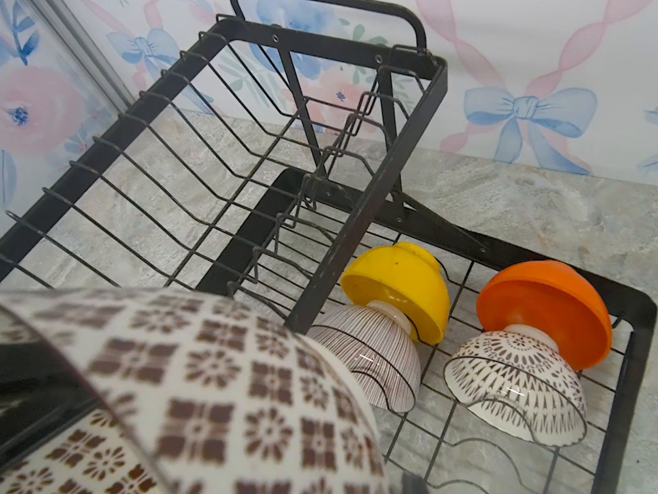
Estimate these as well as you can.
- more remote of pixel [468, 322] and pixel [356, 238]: Pixel [468, 322].
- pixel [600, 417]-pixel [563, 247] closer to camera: Pixel [600, 417].
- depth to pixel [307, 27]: 511 mm.
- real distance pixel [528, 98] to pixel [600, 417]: 320 mm.
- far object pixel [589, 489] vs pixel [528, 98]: Pixel [528, 98].
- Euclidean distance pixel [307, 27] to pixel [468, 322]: 377 mm.
